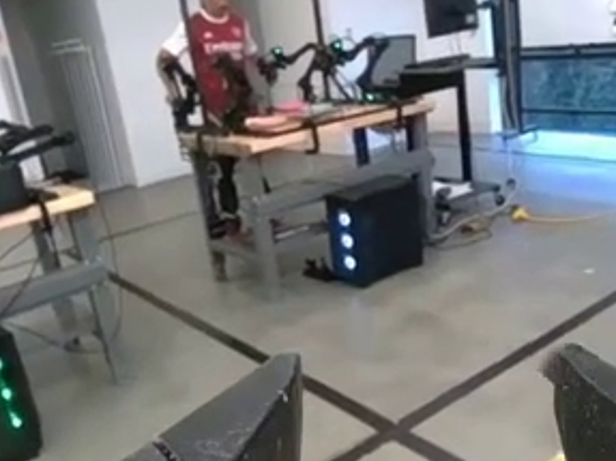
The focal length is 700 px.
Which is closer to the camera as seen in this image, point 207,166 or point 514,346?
point 514,346

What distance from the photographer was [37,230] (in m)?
3.05

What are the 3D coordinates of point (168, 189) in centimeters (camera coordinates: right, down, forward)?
(-119.6, -34.7, 618.1)

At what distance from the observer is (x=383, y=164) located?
12.348 feet

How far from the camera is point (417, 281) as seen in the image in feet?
12.01

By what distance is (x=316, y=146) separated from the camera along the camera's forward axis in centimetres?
341.6

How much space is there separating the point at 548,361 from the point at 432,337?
0.61m

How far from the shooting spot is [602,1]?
500.2 centimetres

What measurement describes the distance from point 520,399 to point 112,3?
4760mm

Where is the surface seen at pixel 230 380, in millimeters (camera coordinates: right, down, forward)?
(-319, 632, 2923)

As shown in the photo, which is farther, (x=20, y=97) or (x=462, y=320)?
(x=20, y=97)

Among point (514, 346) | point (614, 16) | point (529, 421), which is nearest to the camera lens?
point (529, 421)

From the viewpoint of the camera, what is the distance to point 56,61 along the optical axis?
587.3 centimetres

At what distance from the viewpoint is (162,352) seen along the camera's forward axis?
10.797ft

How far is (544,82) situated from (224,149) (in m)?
3.23

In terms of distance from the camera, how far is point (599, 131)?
5.26 meters

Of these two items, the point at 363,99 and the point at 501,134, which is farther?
the point at 501,134

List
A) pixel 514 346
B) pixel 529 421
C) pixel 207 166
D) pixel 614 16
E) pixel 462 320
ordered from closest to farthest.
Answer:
pixel 529 421, pixel 514 346, pixel 462 320, pixel 207 166, pixel 614 16

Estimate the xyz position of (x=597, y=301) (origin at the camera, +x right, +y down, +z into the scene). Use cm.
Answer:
(134.2, 32.7, 310.0)

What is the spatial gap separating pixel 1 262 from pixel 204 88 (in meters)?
1.25

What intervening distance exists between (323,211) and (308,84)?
70.7 cm

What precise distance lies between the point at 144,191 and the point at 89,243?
10.979 feet

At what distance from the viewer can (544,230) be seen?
4177 mm
